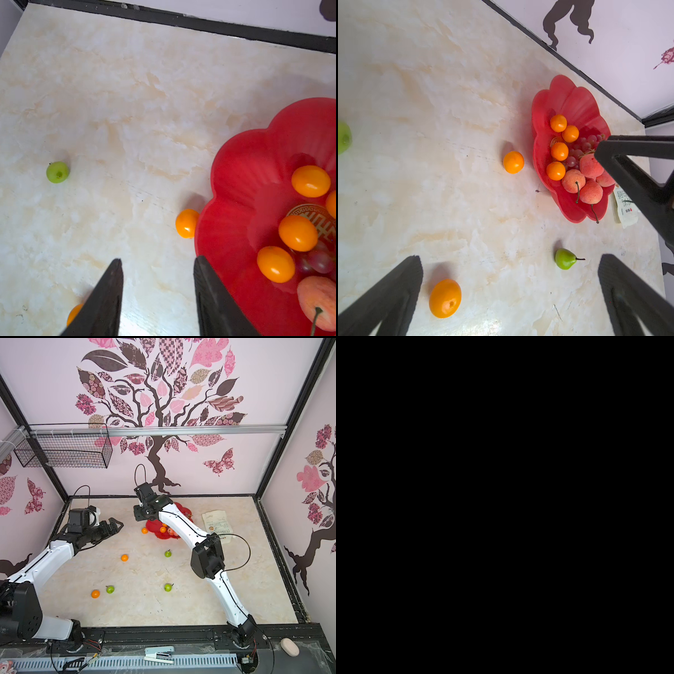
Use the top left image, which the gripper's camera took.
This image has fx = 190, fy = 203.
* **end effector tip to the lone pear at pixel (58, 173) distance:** 24 cm
